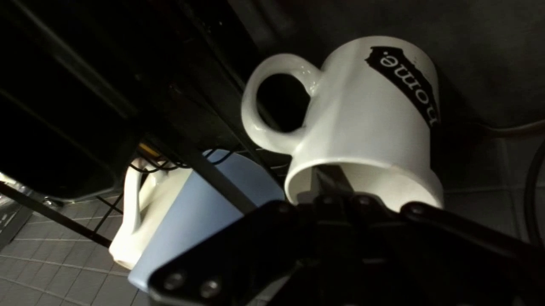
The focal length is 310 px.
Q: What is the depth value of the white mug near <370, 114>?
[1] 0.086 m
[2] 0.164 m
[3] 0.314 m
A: [2]
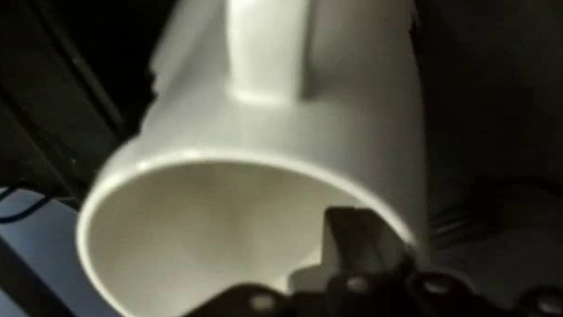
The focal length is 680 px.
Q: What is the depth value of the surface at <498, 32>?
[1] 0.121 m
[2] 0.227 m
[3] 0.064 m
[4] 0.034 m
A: [2]
